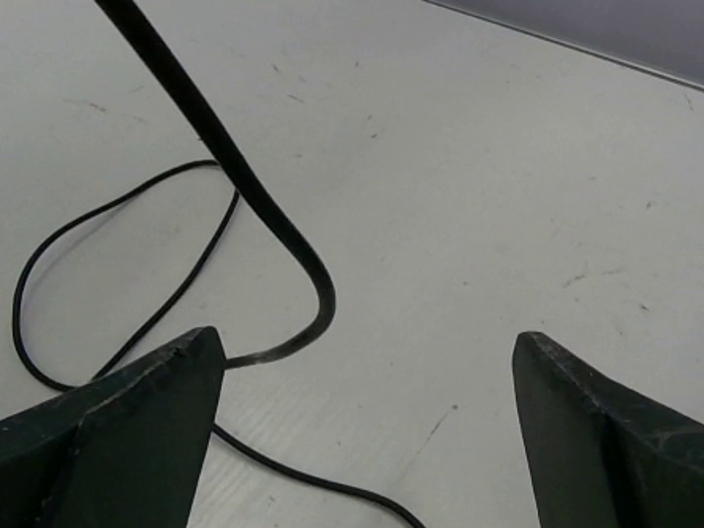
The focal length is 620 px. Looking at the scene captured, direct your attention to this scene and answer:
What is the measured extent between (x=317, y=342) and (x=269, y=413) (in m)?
0.04

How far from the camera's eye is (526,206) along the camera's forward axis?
357mm

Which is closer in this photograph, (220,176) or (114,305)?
(114,305)

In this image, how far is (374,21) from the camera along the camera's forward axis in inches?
20.37

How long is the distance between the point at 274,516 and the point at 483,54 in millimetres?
378

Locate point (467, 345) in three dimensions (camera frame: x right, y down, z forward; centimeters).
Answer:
(5.5, 3.8, 29.0)

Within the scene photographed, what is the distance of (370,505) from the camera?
23.9 centimetres

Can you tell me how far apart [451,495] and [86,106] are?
350 mm

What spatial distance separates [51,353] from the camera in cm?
29.0

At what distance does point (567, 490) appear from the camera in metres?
0.10

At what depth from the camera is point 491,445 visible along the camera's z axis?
0.25m

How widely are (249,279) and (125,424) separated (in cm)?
22.0

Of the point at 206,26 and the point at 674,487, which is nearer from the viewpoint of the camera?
the point at 674,487

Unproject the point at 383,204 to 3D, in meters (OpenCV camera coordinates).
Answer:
(0.019, -0.034, 0.359)

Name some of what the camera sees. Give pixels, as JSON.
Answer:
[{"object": "cable", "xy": [367, 498]}]

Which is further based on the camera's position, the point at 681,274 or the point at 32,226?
the point at 32,226

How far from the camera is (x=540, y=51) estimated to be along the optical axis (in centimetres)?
48.1

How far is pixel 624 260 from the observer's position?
0.33m
